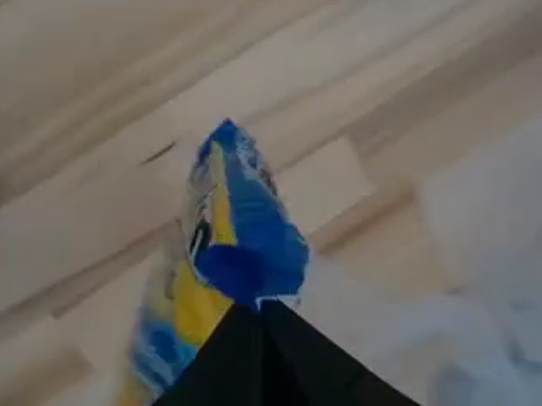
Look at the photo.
Out of the blue packet at (220, 265) and pixel (68, 55), which is closer in?
The blue packet at (220, 265) is closer to the camera.
How far is it from pixel (483, 138) over to pixel (73, 389)?
I get 30.3cm.
pixel (73, 389) further than 76cm from cam
(Y/N)
N
Is pixel (303, 371) further away from the camera than pixel (473, 104)? (Y/N)
N
How much further away from here is pixel (483, 138) than pixel (82, 279)?
By about 5.5cm.
